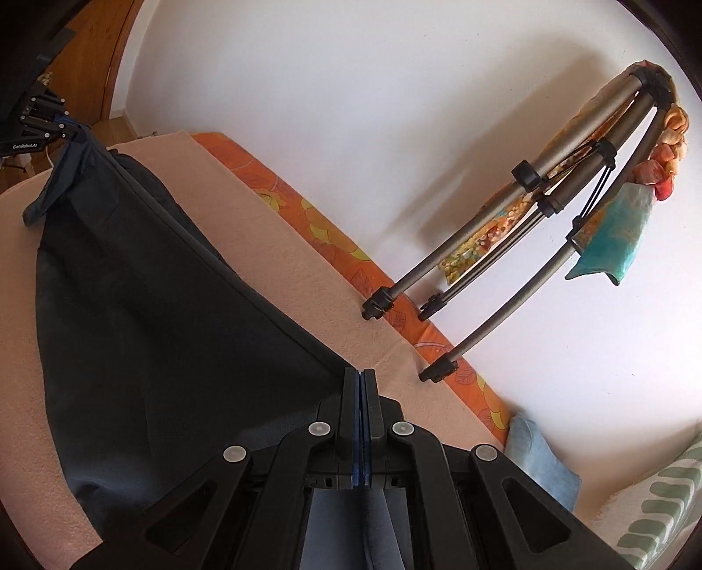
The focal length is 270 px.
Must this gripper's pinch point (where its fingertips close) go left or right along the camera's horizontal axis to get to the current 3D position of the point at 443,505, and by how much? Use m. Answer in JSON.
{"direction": "right", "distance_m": 0.019}

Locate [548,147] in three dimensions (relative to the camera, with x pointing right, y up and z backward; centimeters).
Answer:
(17.0, 13.8, -16.4)

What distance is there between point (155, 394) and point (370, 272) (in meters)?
0.32

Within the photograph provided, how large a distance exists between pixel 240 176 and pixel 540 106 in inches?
16.99

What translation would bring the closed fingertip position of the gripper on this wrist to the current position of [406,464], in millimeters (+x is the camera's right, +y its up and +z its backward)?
(13, -9, 63)

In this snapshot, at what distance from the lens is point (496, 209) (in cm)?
21.1

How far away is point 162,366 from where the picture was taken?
0.16m

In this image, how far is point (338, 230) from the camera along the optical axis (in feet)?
1.38

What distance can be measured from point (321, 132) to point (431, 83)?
0.572ft

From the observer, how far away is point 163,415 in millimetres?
149

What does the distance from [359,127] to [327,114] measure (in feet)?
0.19

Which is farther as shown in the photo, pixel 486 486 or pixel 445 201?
pixel 445 201

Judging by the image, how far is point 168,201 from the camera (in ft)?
0.88

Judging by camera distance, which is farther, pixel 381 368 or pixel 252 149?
pixel 252 149

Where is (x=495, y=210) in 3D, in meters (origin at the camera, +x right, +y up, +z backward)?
(0.126, 0.084, -0.212)

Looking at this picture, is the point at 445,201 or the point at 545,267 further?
the point at 445,201

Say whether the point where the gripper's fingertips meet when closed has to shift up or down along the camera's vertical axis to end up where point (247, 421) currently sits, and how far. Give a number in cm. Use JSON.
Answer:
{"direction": "down", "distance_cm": 3.7}

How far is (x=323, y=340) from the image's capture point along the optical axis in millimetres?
286

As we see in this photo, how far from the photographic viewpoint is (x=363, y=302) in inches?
13.65

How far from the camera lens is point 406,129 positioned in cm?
27.3

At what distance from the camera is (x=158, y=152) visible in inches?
12.37

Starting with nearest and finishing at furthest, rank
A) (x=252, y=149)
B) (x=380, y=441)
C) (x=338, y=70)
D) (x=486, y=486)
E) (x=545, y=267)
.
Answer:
(x=486, y=486), (x=380, y=441), (x=545, y=267), (x=338, y=70), (x=252, y=149)

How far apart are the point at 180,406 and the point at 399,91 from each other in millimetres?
384

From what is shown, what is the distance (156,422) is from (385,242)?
354mm

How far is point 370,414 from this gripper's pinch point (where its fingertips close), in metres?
0.04

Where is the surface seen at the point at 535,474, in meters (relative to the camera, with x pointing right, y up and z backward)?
(0.281, -0.265, -0.294)

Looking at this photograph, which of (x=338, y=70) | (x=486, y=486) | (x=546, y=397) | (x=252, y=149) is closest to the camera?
(x=486, y=486)
